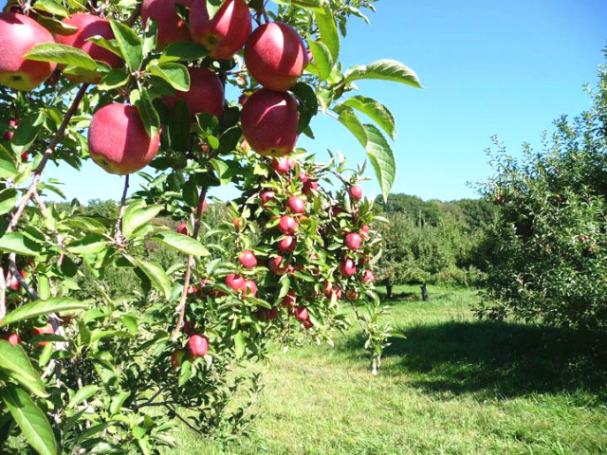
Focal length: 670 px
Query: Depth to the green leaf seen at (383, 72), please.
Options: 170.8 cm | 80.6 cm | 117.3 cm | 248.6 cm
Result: 80.6 cm
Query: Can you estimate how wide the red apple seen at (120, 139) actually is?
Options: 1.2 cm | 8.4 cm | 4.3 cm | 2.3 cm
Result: 8.4 cm
